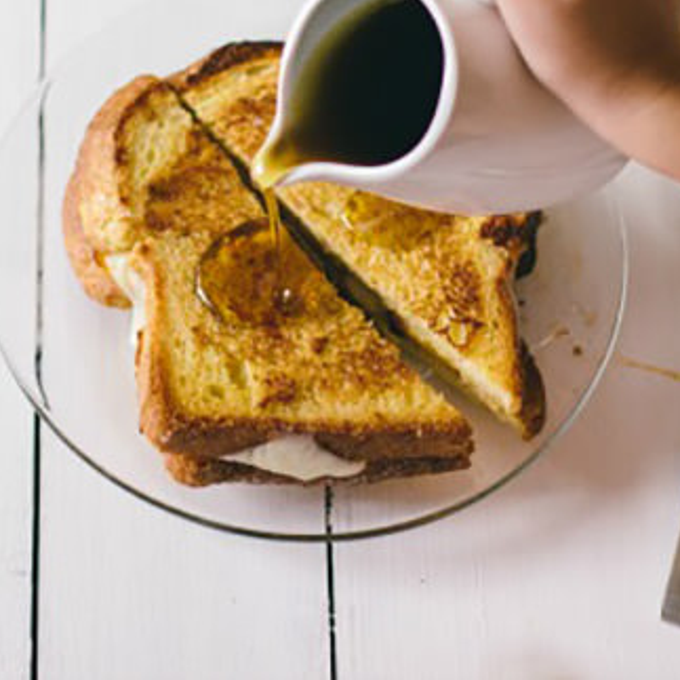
Between the white ceramic pitcher at (472,100) and the clear glass plate at (100,340), the greater distance from the camera belongs to the clear glass plate.
The toasted bread slice at (211,352) has a depth from the camera of 78.7cm.
The spot at pixel (257,262) appears at a camera distance of 81.2cm.
